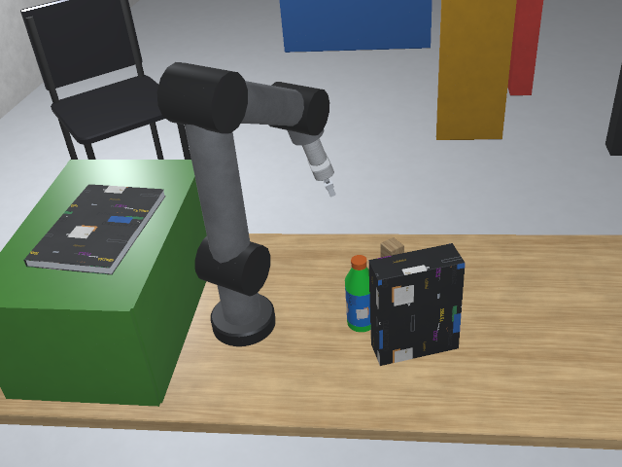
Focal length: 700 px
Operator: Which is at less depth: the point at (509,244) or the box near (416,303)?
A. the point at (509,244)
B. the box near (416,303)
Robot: B
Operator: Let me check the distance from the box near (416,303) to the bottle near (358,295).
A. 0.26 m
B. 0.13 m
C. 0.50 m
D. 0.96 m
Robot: B
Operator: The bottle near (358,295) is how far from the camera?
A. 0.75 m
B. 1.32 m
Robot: B
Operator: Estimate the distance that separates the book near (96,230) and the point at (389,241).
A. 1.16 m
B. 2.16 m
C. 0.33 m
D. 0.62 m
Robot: D
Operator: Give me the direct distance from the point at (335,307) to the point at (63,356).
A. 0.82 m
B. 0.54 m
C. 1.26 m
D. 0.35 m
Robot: B
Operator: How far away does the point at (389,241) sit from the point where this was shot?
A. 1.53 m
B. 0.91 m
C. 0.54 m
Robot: A
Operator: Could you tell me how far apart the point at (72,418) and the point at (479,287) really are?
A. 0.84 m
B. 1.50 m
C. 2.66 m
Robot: A
